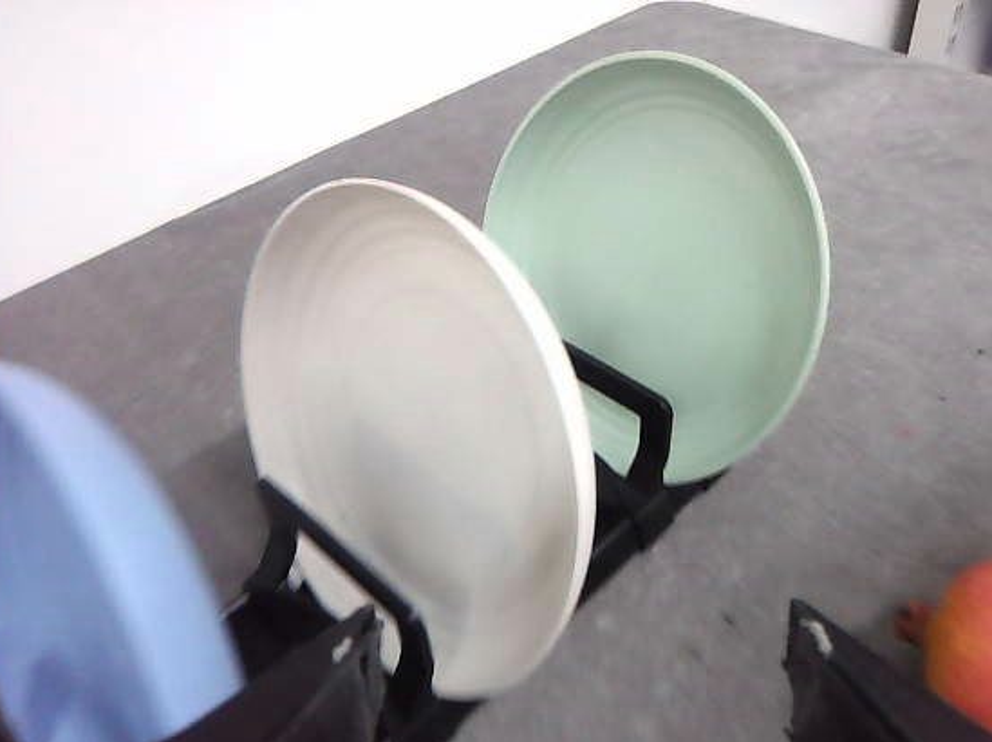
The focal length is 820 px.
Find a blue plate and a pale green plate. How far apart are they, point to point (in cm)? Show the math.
Blue plate: at (131, 596), depth ≈ 18.7 cm
Pale green plate: at (656, 208), depth ≈ 41.3 cm
Difference in the image plane ≈ 20.4 cm
Depth difference = 41.3 - 18.7 = 22.6 cm
Straight-line distance = √(difference in the image plane² + depth difference²) = √(20.4² + 22.6²) = 30.4 cm
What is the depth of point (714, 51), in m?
0.862
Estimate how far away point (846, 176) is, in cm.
66.8
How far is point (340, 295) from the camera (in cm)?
35.7
